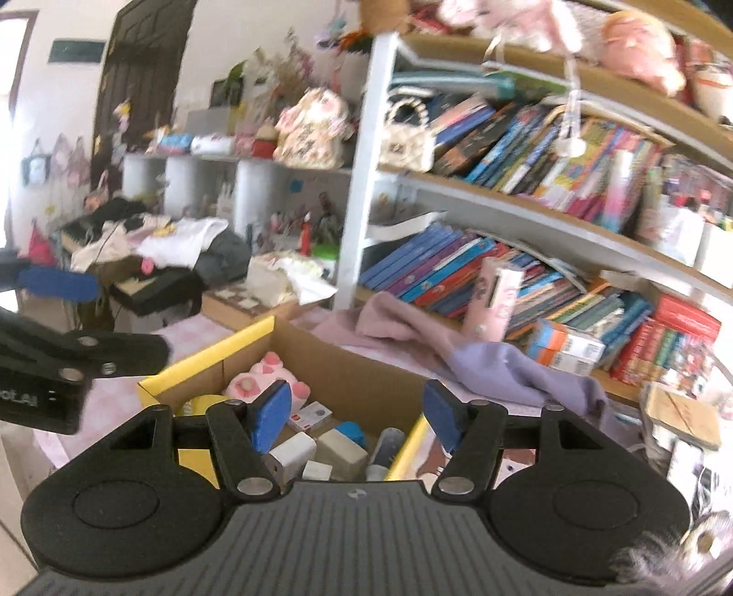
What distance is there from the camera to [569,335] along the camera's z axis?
546 mm

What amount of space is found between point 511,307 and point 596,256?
29.2 centimetres

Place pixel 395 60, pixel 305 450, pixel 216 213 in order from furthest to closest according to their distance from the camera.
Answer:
pixel 216 213
pixel 395 60
pixel 305 450

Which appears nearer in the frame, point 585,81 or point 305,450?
point 305,450

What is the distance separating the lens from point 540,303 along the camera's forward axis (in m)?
0.613

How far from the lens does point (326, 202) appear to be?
0.894m

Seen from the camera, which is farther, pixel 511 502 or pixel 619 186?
pixel 619 186

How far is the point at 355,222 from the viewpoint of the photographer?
667 millimetres

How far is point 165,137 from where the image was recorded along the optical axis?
38.57 inches

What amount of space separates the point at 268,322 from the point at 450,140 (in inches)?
19.45

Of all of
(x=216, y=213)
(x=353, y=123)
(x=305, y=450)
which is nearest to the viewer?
(x=305, y=450)

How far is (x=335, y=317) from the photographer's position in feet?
2.056

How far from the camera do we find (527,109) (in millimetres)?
517

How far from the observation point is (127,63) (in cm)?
137.2

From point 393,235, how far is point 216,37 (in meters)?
1.218

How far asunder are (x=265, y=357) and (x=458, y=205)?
2.035 ft

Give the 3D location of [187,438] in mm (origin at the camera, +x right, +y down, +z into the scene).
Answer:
(-46, 37, 81)

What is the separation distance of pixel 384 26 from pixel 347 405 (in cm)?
66.7

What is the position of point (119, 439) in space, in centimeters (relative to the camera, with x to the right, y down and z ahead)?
(-5.7, 3.2, 6.4)

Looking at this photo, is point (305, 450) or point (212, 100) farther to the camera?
point (212, 100)

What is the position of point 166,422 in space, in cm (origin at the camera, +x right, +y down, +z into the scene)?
(-4.8, 3.0, 7.5)

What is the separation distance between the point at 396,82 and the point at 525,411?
0.647 metres

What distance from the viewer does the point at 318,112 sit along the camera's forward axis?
0.628 meters
